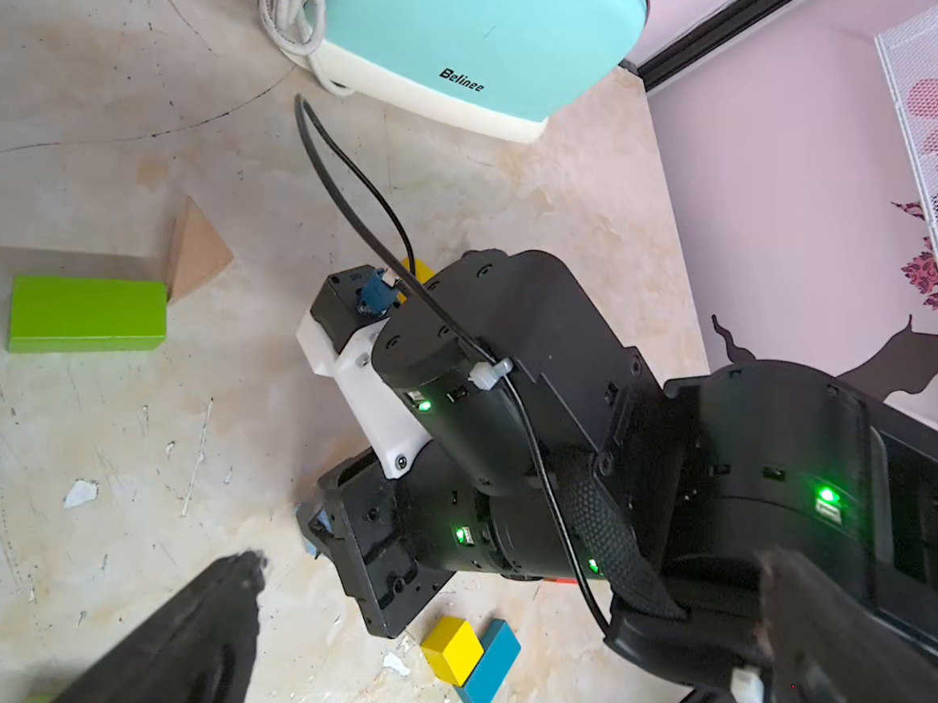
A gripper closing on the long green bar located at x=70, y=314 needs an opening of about 3.2 cm.
